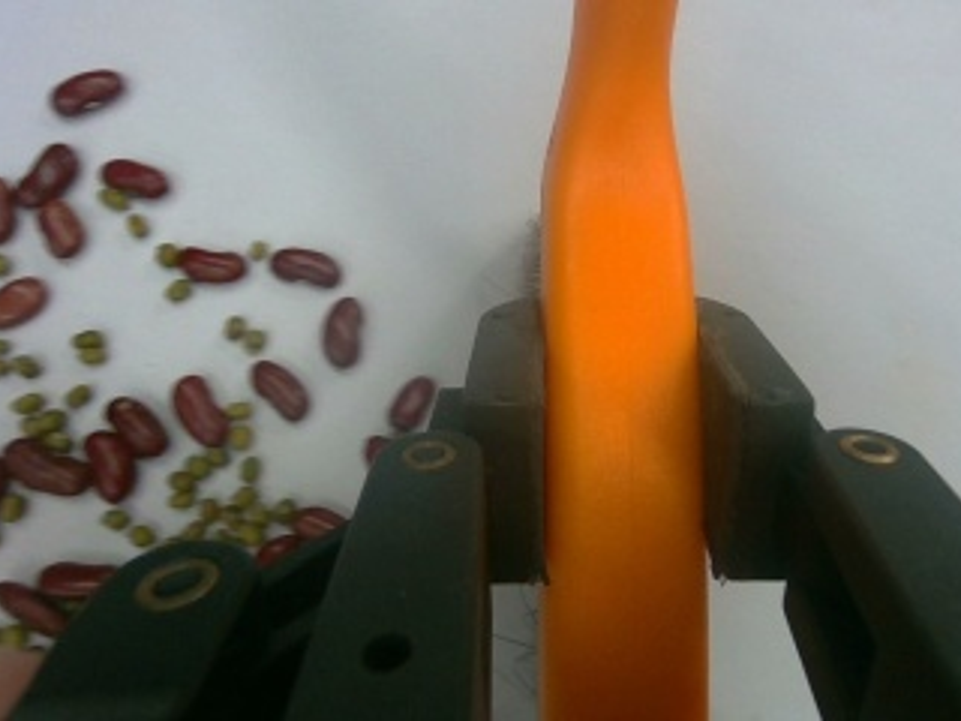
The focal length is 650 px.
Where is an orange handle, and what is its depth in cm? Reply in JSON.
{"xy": [626, 593], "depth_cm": 8.1}
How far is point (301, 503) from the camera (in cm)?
14.1
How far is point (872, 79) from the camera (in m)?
0.199
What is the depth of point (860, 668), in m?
0.064
